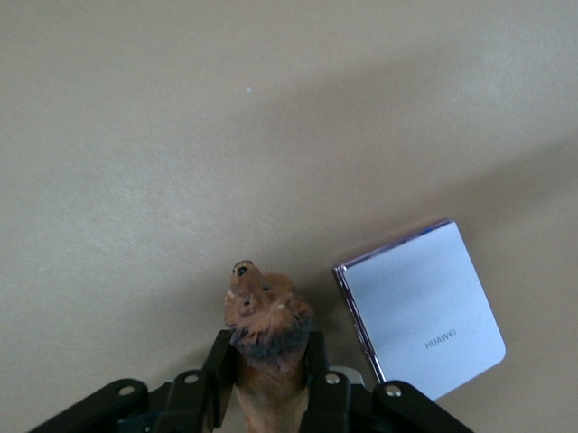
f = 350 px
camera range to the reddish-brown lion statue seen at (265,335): 131 millimetres
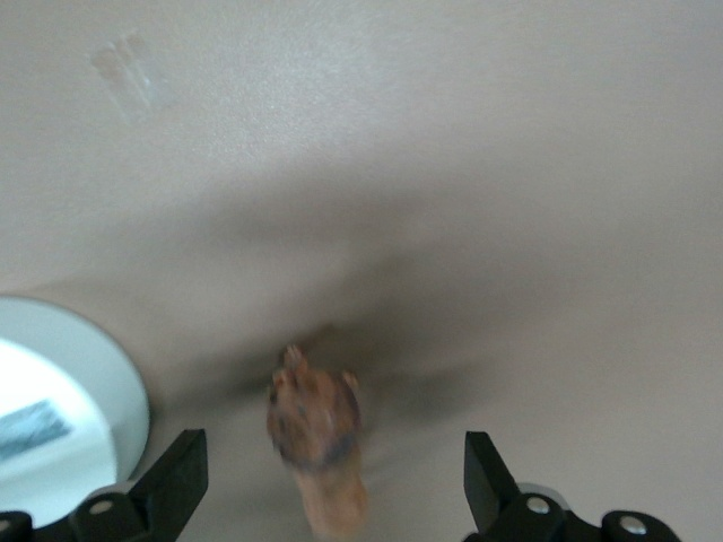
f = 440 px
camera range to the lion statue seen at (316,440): 156 millimetres
